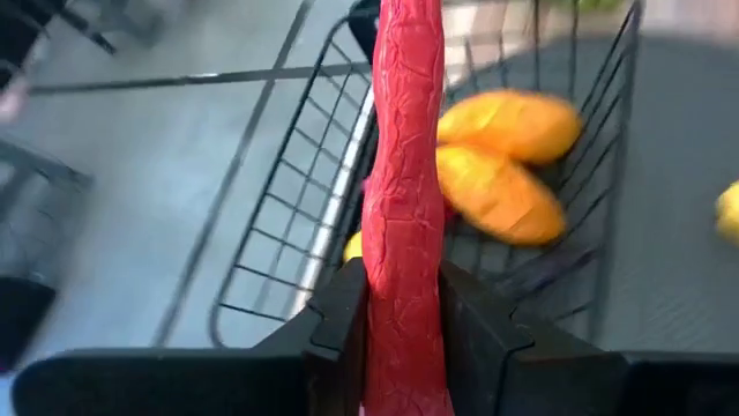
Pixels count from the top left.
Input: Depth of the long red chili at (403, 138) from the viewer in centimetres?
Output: 9.1 centimeters
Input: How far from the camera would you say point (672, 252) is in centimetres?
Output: 25.9 centimeters
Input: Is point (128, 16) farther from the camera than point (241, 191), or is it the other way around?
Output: point (128, 16)
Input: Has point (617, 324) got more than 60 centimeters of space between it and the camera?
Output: no
